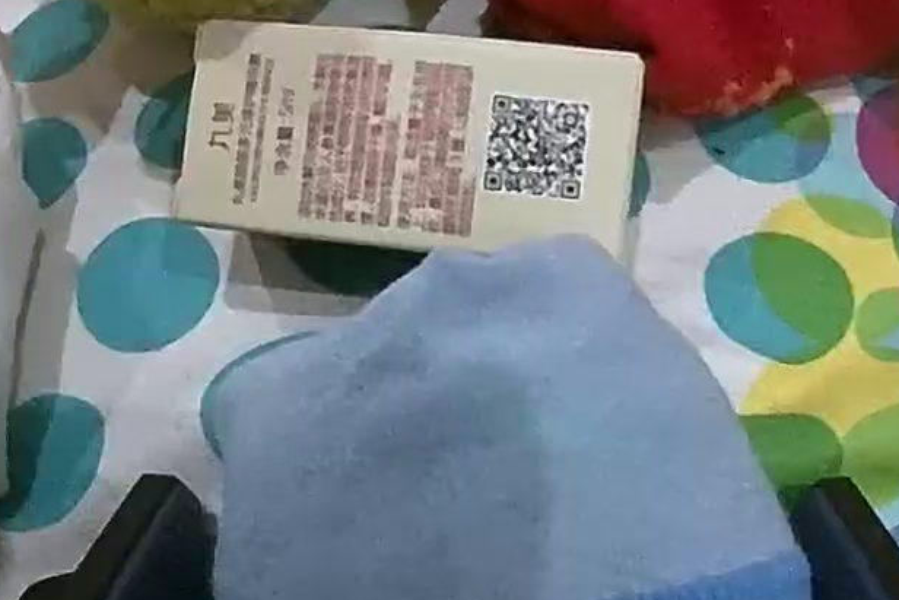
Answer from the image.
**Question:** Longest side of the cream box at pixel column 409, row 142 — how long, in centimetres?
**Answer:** 6.3 centimetres

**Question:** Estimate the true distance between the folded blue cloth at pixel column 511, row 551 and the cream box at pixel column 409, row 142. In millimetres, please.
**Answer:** 57 millimetres

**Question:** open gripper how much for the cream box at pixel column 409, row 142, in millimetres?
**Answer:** 30 millimetres

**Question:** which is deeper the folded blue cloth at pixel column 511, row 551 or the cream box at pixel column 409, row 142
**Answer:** the cream box

